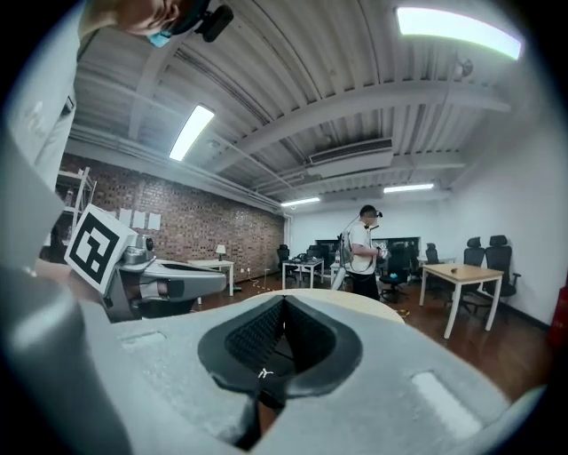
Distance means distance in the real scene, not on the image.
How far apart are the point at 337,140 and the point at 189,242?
11.475 feet

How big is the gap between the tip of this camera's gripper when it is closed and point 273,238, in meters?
4.801

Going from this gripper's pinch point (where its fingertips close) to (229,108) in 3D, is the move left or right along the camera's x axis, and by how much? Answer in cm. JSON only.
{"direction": "left", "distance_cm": 77.7}

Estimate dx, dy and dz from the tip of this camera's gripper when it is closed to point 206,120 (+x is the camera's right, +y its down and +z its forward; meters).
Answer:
(-0.789, -1.134, 0.904)

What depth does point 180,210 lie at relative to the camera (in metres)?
2.323

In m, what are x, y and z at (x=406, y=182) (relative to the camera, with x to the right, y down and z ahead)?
(3.606, -1.361, 3.091)

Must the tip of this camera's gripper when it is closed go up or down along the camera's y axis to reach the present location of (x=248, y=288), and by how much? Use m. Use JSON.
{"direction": "down", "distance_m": 1.456}

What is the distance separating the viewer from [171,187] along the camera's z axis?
215.3cm

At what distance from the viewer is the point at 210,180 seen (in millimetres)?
2508

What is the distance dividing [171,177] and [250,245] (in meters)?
2.678

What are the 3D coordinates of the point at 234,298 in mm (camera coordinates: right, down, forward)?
(-1050, 1448, 2484)

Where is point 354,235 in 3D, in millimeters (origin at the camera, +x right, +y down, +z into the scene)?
(770, 88, 1397)

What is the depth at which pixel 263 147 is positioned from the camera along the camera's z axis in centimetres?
189.1

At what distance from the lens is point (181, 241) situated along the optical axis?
7.583 feet

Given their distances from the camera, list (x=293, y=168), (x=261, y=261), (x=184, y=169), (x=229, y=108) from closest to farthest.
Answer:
(x=229, y=108) < (x=184, y=169) < (x=293, y=168) < (x=261, y=261)

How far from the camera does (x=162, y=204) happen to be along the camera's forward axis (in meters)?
2.016

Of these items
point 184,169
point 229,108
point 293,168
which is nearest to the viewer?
point 229,108

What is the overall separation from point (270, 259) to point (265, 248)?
1.492 feet

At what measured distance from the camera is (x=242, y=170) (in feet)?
9.832

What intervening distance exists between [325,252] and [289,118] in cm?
415.5

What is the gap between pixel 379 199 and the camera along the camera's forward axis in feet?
11.217

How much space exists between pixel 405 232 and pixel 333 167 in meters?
3.109

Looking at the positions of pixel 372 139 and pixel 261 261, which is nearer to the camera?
pixel 372 139

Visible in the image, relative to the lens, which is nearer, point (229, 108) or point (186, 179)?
point (229, 108)

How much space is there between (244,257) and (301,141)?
3195 mm

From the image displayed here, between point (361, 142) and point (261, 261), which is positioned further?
point (261, 261)

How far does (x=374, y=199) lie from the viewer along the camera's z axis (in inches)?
136.90
